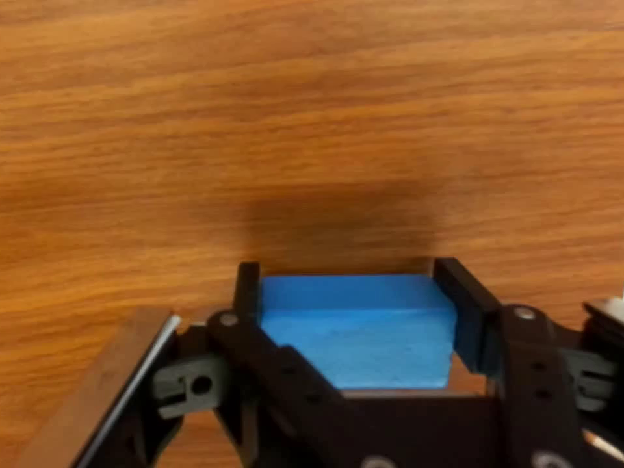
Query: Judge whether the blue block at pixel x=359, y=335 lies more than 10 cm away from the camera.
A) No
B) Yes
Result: B)
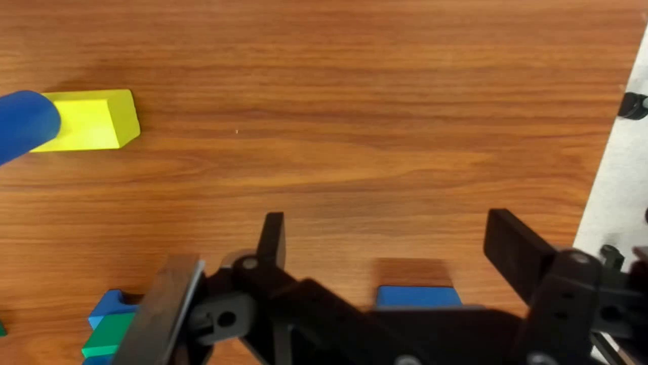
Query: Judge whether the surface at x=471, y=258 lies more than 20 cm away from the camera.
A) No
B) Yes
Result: B)
